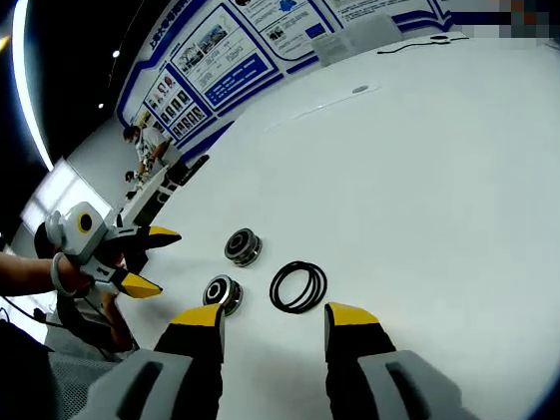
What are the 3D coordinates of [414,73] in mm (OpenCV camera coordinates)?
(295, -294, 317)

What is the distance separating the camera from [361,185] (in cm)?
20.9

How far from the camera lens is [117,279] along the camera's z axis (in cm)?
18.9

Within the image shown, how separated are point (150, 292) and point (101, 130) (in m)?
4.862

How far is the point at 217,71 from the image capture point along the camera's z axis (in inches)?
80.50

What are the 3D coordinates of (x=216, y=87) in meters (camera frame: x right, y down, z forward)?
(-0.789, -1.532, 2.238)

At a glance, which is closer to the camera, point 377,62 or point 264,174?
point 264,174

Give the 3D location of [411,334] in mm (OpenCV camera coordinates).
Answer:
(81, 76, 94)

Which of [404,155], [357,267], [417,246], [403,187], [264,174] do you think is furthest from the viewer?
[264,174]

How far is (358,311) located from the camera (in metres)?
0.089

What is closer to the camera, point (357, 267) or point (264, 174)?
point (357, 267)

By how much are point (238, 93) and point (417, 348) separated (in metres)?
2.683

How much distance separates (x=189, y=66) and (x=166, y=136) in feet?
5.110

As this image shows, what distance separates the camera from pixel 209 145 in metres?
3.097

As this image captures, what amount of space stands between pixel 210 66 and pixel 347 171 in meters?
2.591

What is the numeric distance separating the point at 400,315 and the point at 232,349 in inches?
5.57

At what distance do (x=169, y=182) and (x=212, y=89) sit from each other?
4.243ft

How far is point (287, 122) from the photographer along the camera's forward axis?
499mm

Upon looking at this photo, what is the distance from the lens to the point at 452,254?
10.8 centimetres

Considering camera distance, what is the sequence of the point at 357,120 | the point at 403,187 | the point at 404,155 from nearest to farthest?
the point at 403,187 → the point at 404,155 → the point at 357,120

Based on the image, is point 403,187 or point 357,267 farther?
point 403,187

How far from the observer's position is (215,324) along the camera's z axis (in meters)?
0.082

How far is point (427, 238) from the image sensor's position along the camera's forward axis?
0.129 m
